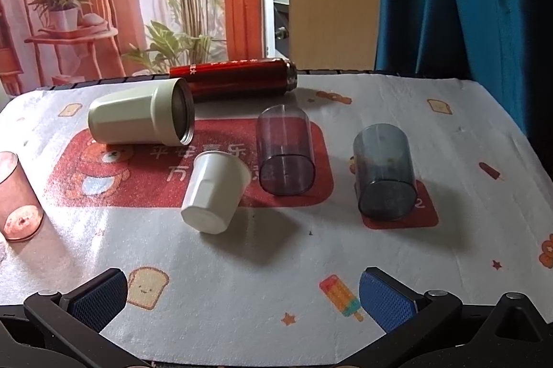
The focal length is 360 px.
the grey-blue cup @ [384, 169] distance from viewpoint (cm): 33.6
width of the small white cup @ [215, 191] (cm): 5.3
camera proximity the white printed cloth vs the cream mug: white printed cloth
the small white cup @ [215, 191] vs the red flask closest: small white cup
